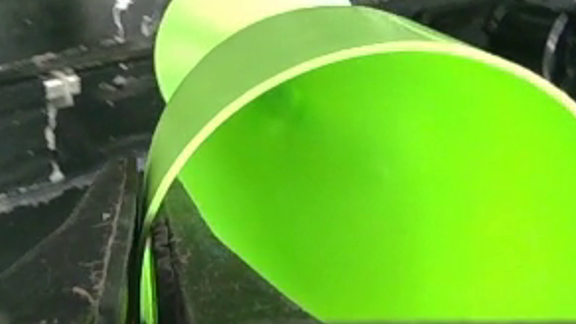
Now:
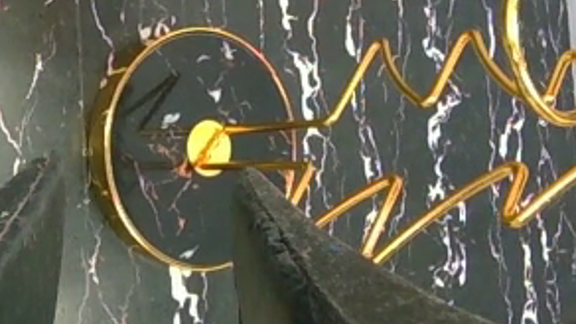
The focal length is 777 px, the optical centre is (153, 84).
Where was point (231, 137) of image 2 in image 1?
out of view
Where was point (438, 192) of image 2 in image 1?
out of view
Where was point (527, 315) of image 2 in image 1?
out of view
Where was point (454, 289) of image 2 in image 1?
out of view
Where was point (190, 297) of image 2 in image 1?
out of view
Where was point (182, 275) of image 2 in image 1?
out of view
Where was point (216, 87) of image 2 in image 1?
out of view
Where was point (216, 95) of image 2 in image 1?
out of view
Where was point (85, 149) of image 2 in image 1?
out of view
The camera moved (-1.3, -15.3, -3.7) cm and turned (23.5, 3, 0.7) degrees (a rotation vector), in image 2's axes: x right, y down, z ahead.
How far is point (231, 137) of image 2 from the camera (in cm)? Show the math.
In image 1: out of view, so can't triangulate
Depth ≈ 50.7 cm
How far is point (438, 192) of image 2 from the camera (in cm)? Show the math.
In image 1: out of view, so can't triangulate
Depth ≈ 66.0 cm
